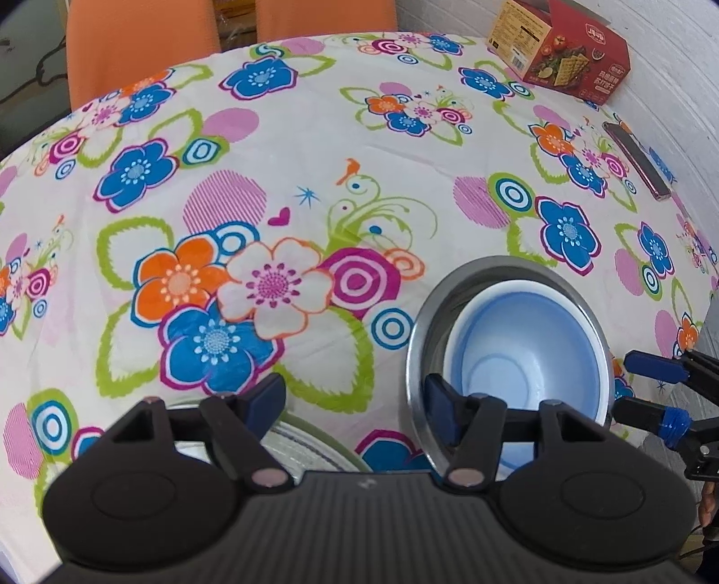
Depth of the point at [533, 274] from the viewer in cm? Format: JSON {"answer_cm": 18.2}
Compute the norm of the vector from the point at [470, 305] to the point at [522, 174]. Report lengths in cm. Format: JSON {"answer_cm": 20.8}
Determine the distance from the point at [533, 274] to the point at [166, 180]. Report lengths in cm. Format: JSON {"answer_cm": 27.5}
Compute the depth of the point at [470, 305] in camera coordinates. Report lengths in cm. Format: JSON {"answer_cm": 16.6}
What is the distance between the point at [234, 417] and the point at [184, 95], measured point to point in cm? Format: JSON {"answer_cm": 34.2}
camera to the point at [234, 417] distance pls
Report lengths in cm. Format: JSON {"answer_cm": 8.4}
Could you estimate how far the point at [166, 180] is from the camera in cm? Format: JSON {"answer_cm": 22.0}
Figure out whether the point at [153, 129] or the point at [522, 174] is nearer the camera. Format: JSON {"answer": "point at [153, 129]"}
